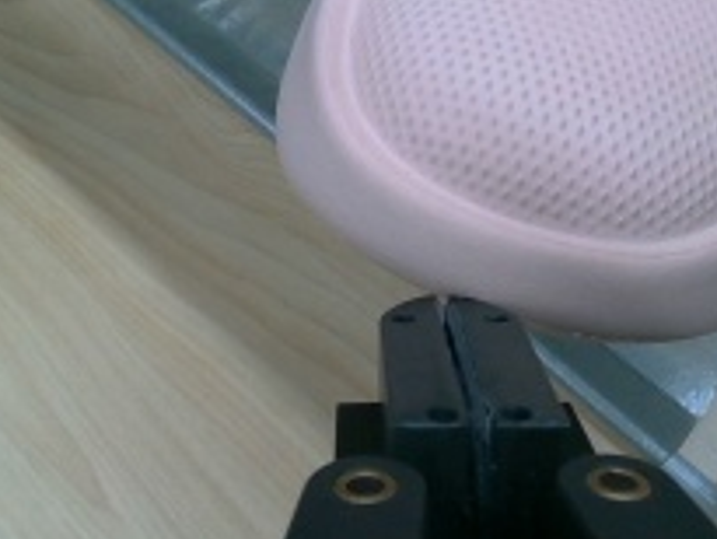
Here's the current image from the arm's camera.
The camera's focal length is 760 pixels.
* **range to the surface at (113, 113):** 38.6 cm.
* **camera range to the surface at (501, 526):** 7.7 cm.
* **closer to camera (the surface at (407, 425) vs the surface at (610, 267)):** The surface at (407, 425).
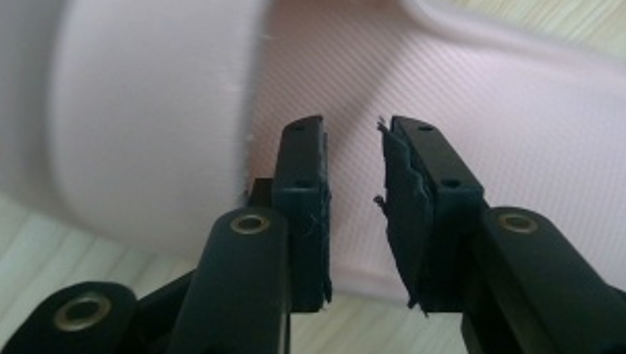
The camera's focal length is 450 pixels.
* **range to the surface at (537, 158):** 16.0 cm.
* **camera range to the surface at (620, 199):** 16.0 cm.
* **closer to camera (the surface at (593, 143) vs the surface at (571, 290)):** The surface at (571, 290).
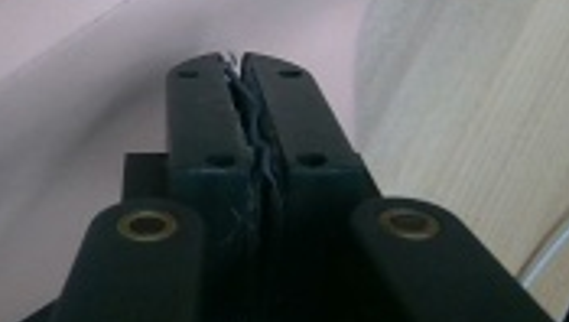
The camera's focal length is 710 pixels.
* **range to the surface at (170, 291):** 6.7 cm.
* **camera range to the surface at (414, 50):** 21.9 cm.
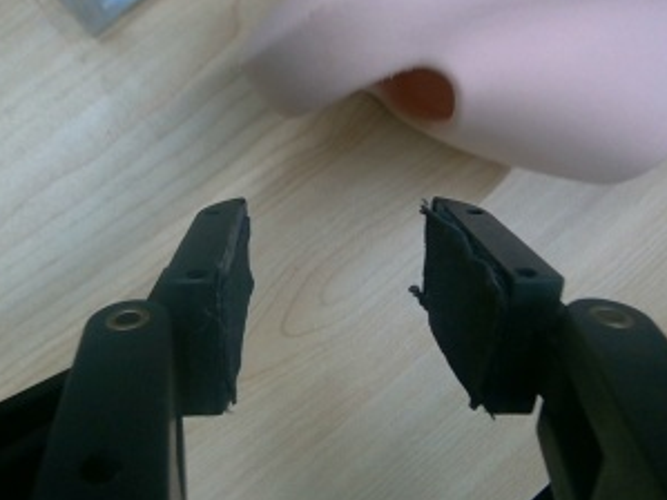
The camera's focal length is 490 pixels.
* **range to the surface at (536, 239):** 23.0 cm.
* **camera range to the surface at (195, 25):** 21.2 cm.
